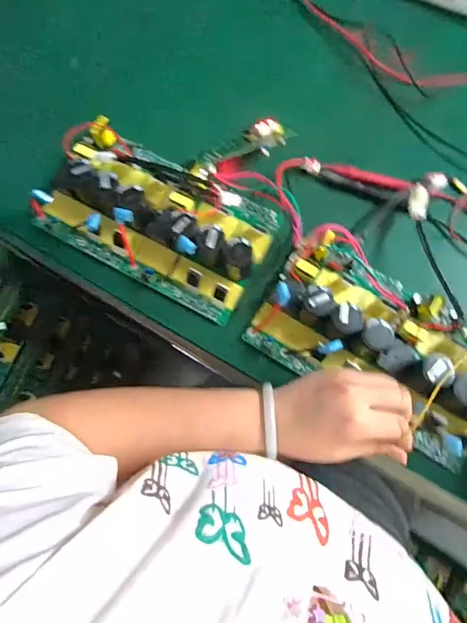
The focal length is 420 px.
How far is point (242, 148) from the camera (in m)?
0.451
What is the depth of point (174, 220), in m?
0.418
